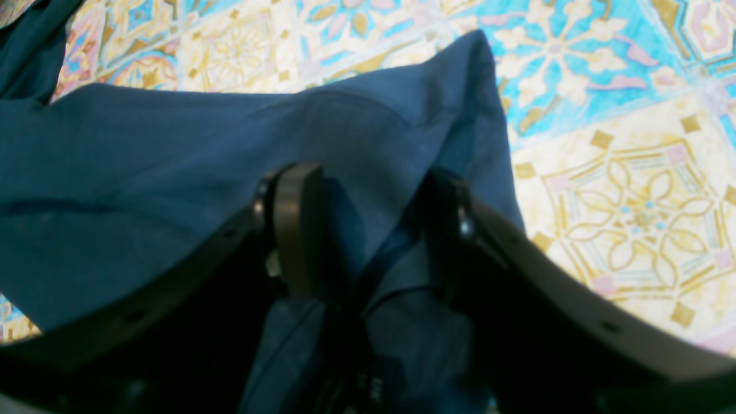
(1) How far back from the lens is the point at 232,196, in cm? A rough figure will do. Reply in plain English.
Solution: In camera coordinates, the point at 232,196 has a depth of 16cm.
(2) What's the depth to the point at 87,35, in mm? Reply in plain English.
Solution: The distance from the camera to the point at 87,35 is 270mm.
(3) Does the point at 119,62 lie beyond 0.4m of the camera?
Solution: no
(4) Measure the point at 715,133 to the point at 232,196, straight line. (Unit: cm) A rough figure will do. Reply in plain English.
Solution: The direct distance between the point at 715,133 and the point at 232,196 works out to 21cm.
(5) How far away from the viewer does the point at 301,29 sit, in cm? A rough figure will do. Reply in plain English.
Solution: The estimated depth of the point at 301,29 from the camera is 20cm.
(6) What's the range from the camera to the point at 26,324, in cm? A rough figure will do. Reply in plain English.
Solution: The range from the camera to the point at 26,324 is 19cm.
